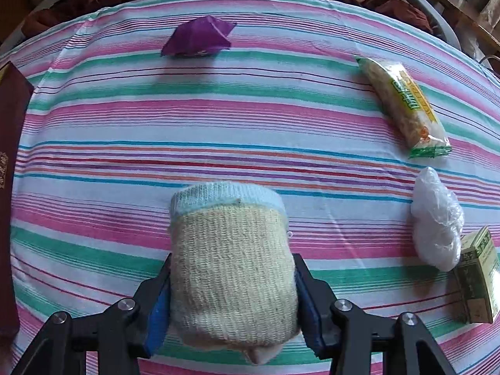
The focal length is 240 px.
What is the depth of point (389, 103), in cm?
16.1
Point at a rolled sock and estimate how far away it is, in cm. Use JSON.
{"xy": [231, 265], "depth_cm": 8.6}
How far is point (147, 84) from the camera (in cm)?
17.5
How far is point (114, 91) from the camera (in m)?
0.174
